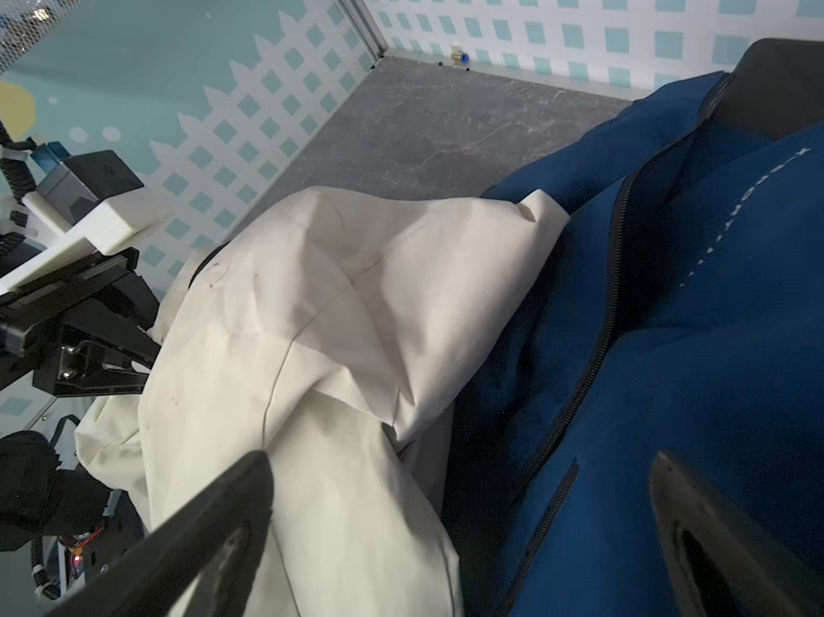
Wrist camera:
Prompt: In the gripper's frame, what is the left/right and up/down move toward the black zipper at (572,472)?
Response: right: 4.6 centimetres and down: 6.2 centimetres

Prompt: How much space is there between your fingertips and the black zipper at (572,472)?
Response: 9.1 centimetres

